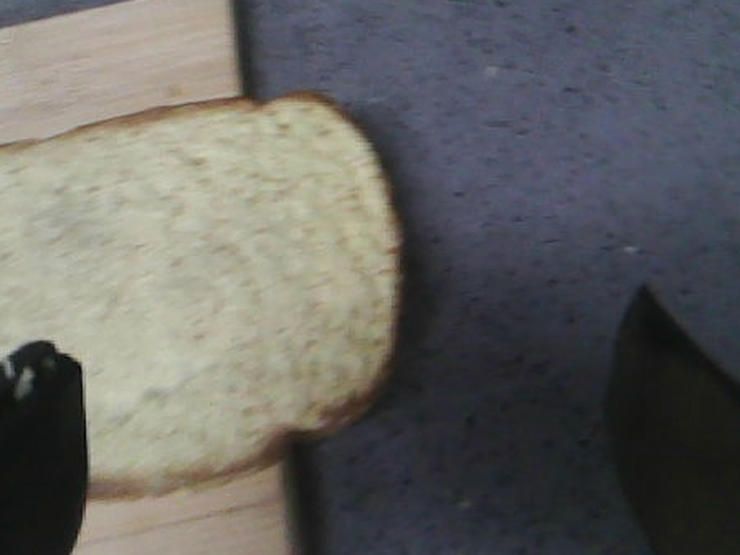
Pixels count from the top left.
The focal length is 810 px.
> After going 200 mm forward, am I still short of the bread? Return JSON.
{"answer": false}
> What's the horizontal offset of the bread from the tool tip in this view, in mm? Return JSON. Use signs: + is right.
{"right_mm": -41}
